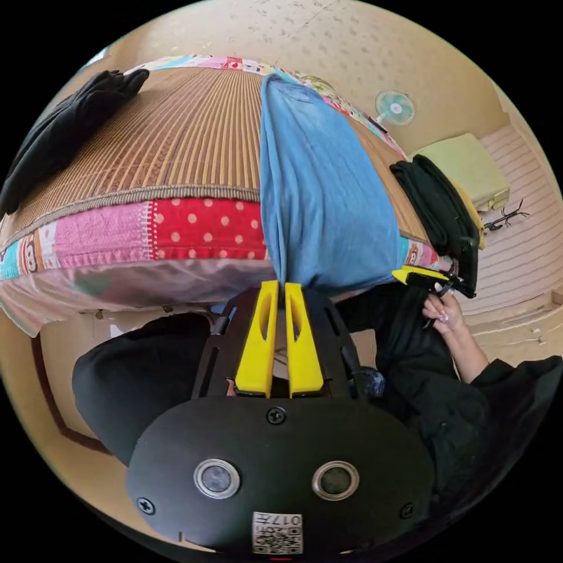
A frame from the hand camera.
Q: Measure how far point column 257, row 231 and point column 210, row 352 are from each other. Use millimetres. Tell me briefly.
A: About 119 millimeters apart.
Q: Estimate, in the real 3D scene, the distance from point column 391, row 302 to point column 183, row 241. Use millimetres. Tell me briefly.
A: Just about 566 millimeters.
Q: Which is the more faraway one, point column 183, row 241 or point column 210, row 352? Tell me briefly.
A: It's point column 183, row 241.
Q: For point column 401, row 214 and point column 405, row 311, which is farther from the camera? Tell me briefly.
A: Farther: point column 405, row 311
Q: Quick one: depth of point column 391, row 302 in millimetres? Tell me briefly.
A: Point column 391, row 302 sits about 475 millimeters away.
